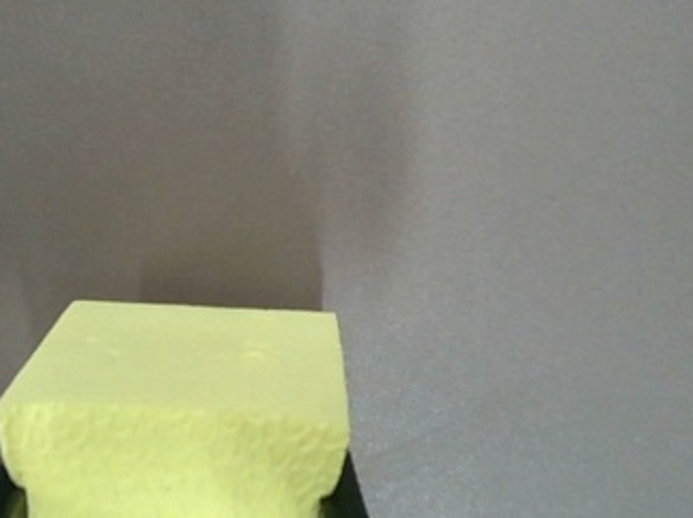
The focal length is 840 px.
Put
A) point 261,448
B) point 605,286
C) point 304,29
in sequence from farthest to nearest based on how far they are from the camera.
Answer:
1. point 605,286
2. point 304,29
3. point 261,448

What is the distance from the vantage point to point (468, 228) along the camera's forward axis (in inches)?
8.11

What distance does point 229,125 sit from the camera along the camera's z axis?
195 millimetres

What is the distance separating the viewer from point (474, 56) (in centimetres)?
19.8

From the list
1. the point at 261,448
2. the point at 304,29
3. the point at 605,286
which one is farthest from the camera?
the point at 605,286

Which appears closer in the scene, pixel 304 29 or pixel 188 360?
pixel 188 360

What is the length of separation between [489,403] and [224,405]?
0.321ft

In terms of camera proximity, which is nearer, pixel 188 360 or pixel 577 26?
pixel 188 360

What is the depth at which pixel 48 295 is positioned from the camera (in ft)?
0.653

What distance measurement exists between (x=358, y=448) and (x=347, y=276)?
0.145 ft

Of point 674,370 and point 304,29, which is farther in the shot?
point 674,370

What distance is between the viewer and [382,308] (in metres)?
0.208

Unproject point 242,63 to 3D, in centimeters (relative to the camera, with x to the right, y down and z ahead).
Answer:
(-2.4, -4.6, 19.2)

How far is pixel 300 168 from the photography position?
0.652ft

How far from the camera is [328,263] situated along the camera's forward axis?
204 millimetres

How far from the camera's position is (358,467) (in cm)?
21.6

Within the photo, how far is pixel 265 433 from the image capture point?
0.440ft

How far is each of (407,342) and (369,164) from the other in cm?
4.5

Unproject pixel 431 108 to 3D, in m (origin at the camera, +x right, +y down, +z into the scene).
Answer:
(0.020, -0.036, 0.199)

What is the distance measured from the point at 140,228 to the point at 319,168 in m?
0.045

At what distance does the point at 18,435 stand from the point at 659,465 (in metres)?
0.161

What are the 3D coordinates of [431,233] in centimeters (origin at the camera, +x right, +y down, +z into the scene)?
(2.0, -0.6, 20.5)
